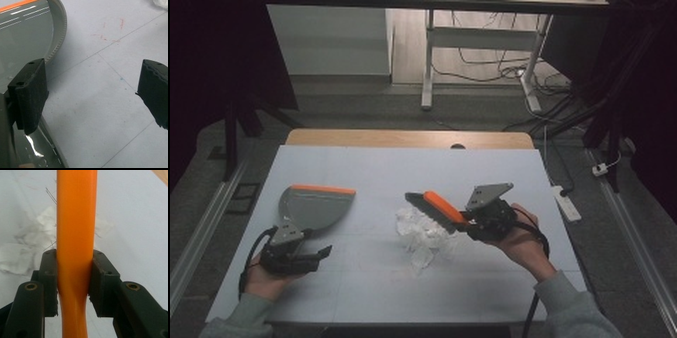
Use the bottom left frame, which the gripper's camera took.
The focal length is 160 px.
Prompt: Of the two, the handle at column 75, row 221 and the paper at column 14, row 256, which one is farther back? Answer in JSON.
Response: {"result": "paper"}

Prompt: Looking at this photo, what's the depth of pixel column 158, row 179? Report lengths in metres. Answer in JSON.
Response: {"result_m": 0.379}

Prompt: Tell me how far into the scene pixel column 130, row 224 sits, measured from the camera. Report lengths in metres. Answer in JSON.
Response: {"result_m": 0.298}

